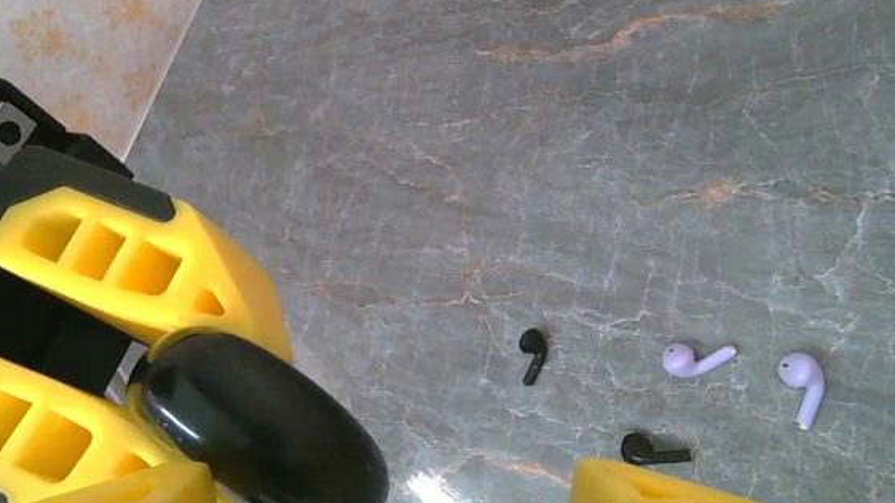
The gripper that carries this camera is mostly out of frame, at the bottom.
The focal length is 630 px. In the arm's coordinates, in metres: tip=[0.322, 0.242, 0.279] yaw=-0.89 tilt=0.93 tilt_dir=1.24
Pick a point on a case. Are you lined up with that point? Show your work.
Case: pixel (267, 433)
Spot straight below the gripper: (708, 452)
Offset right in the picture ≈ -0.019 m
Offset up in the picture ≈ 0.007 m
Picture right, in the arm's axes = (cos(yaw), sin(yaw)) = (cos(-0.89), sin(-0.89)) = (0.629, -0.777)
Picture up, in the arm's axes = (-sin(yaw), cos(yaw)) = (0.777, 0.629)
Move = offset right · picture right + offset up · picture up = -0.019 · (0.629, -0.777) + 0.007 · (0.777, 0.629) = (-0.007, 0.019) m
New position = tip + move = (0.322, 0.242) + (-0.007, 0.019) = (0.315, 0.261) m
Distance to move = √((-0.007)² + 0.019²) = 0.02025 m
Lined up (within 0.02 m)? 0.02025 ≥ 0.02, so no
